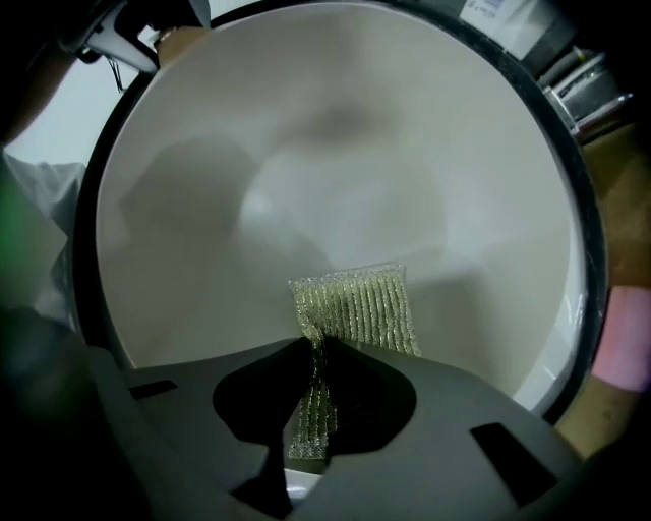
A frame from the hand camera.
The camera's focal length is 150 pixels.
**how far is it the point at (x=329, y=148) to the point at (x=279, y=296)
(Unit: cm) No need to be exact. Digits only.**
13

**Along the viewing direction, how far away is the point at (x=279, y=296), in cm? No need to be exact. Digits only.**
11

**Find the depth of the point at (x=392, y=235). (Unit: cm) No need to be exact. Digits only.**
11

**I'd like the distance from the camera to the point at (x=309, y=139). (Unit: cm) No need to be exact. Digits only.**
11

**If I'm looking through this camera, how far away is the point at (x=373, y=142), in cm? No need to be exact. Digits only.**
11

